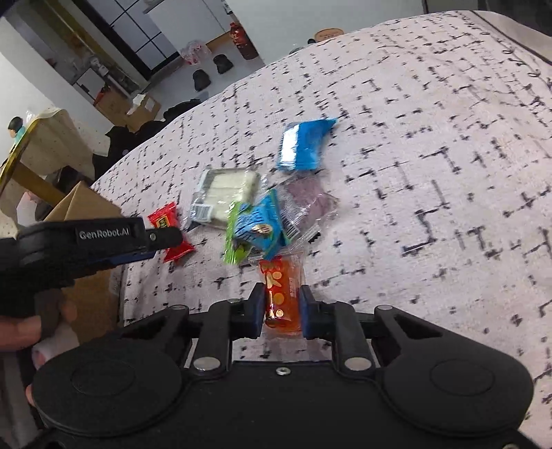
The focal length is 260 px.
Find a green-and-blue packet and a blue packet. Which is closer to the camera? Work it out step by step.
Green-and-blue packet: at (255, 231), depth ≈ 16.7 cm
Blue packet: at (304, 145), depth ≈ 19.0 cm
Compare the depths: 16.7 < 19.0
Closer: green-and-blue packet
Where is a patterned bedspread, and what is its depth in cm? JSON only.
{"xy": [431, 173], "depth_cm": 15.8}
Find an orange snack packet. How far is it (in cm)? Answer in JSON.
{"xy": [281, 294], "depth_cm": 13.3}
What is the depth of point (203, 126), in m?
0.333
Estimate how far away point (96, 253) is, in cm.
11.3
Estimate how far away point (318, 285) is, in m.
0.165
